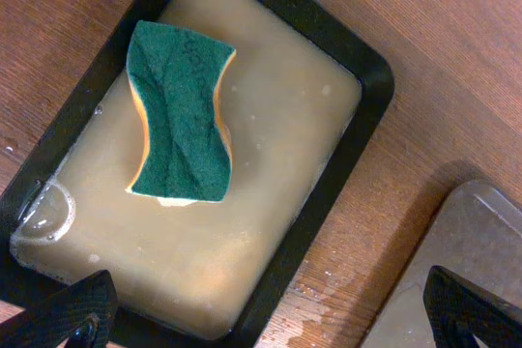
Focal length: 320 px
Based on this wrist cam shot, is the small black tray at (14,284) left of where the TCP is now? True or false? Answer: True.
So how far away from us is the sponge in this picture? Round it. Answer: Approx. 0.20m.
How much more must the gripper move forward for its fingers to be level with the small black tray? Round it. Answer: Approx. 0.07m.
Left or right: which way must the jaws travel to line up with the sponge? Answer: Left.
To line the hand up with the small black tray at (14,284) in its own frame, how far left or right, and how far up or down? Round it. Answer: Left by 0.16m, then down by 0.08m.
